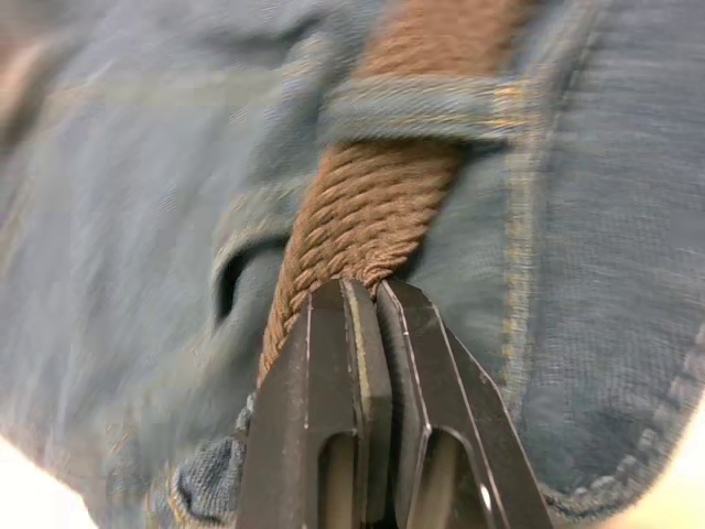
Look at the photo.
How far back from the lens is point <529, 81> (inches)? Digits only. 4
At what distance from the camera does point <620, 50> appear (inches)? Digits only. 4
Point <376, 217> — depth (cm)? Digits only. 9
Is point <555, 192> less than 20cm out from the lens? Yes.
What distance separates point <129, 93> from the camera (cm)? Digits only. 15
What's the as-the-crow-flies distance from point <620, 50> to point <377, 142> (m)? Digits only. 0.06
